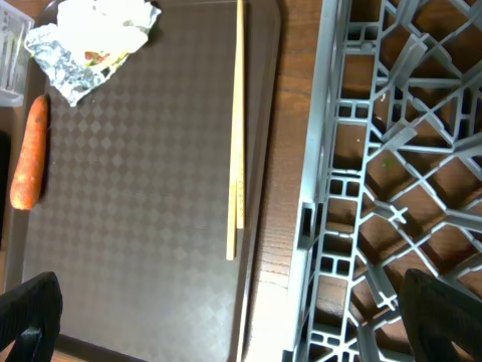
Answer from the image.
> If the gripper moves 400 mm in the direction it points, is it still short of the orange carrot, or not?
no
> I'm aiming for the orange carrot: left or right from here? Use a full sentence.
Relative to the gripper, the orange carrot is on the left.
